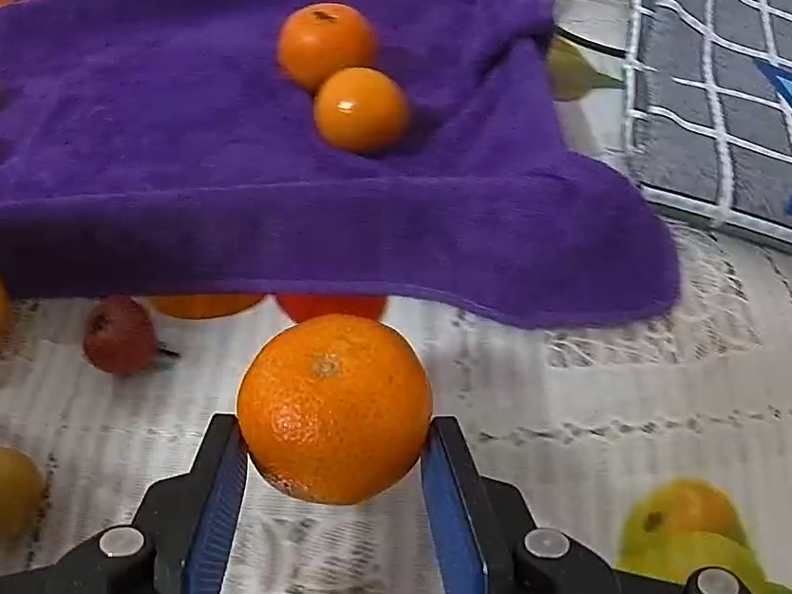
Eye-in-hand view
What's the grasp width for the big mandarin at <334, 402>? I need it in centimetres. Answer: 3.7 centimetres
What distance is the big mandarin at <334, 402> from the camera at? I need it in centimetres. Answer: 10.2 centimetres
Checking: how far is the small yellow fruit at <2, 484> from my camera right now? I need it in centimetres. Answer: 13.7 centimetres
